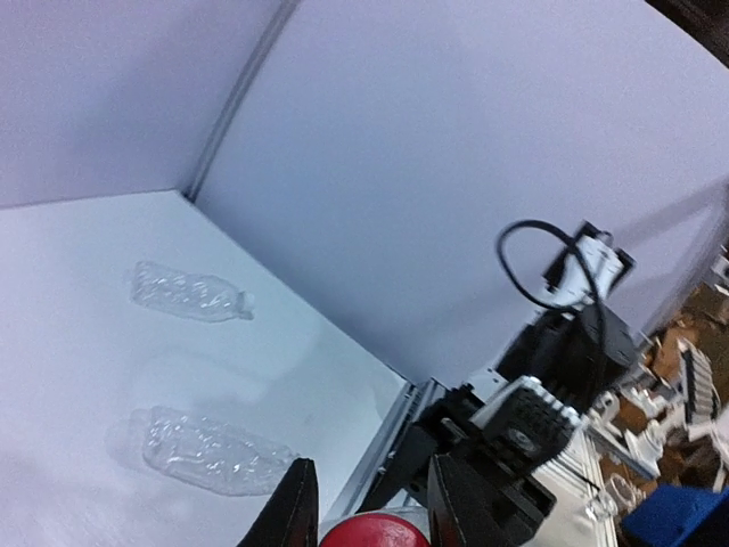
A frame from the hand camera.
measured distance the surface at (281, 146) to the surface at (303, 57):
19.9 centimeters
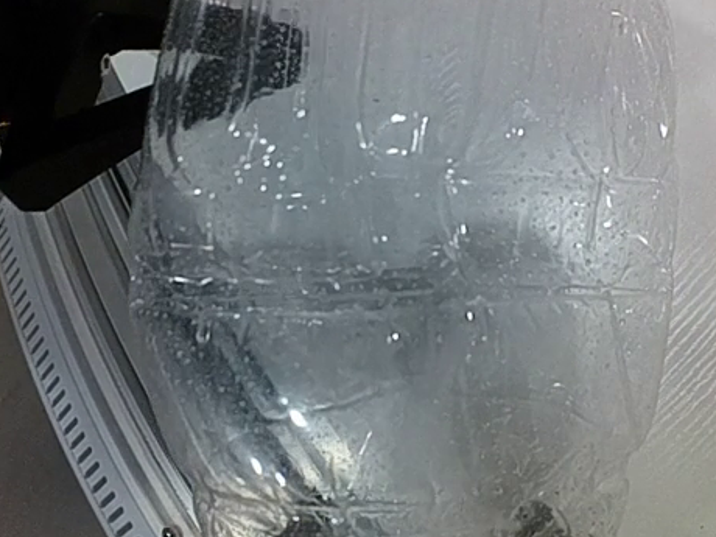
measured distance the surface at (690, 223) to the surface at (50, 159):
25.5 centimeters
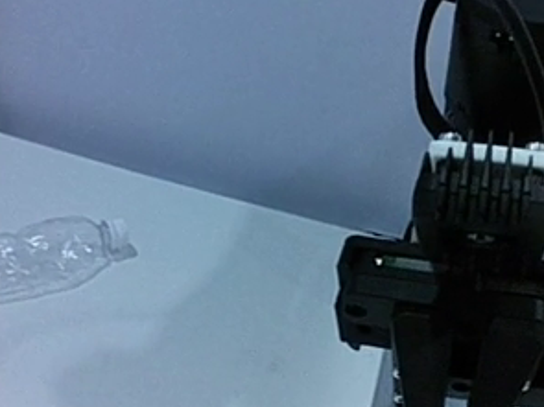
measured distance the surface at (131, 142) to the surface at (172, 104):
9.4 centimeters
